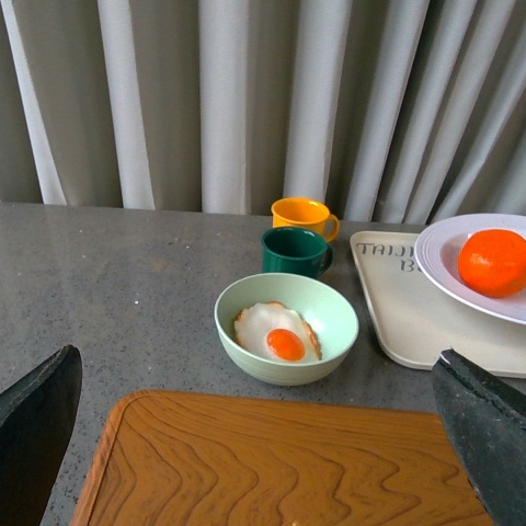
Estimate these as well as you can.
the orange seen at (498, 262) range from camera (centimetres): 46.0
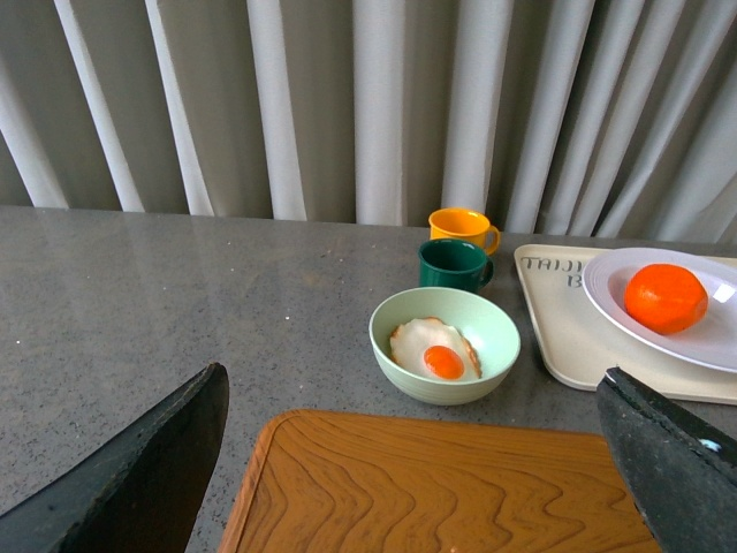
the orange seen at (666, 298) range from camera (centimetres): 45.1
